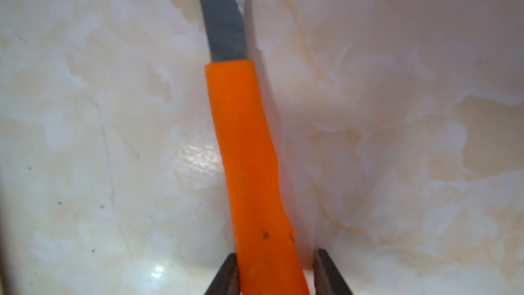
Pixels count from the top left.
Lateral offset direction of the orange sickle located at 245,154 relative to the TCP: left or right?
That's left.
